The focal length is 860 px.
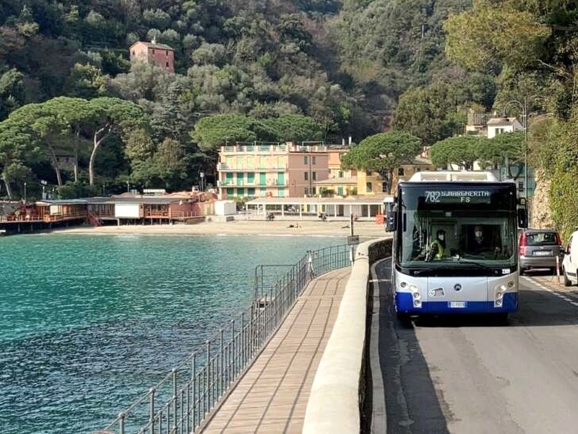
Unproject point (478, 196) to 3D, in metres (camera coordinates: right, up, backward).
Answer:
(3.54, 0.37, -16.14)

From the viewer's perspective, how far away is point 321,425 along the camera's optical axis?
6355mm

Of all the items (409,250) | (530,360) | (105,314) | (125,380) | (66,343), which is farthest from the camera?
(105,314)

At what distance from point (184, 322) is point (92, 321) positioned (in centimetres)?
428

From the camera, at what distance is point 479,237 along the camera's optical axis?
52.7 ft

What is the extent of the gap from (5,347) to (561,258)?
63.2 ft

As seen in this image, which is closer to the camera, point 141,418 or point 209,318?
point 141,418

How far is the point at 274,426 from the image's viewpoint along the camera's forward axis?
977 cm

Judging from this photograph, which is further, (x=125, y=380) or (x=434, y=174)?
(x=125, y=380)

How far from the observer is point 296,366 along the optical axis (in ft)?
44.7

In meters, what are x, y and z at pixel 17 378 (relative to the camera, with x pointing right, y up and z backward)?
(-7.59, -4.51, -24.17)

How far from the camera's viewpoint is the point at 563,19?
30688 millimetres

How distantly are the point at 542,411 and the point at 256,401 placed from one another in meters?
3.62

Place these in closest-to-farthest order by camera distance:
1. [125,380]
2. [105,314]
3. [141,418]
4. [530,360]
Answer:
[530,360] < [141,418] < [125,380] < [105,314]

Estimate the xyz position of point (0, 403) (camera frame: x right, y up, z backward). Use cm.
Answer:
(-715, -463, -2145)

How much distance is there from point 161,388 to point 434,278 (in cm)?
877

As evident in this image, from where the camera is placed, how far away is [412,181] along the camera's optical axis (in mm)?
16500

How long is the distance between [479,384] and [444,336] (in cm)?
403

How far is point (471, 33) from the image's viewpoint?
31.7m

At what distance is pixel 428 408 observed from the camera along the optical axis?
10.4m

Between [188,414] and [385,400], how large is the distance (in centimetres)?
242

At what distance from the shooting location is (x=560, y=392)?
36.3ft
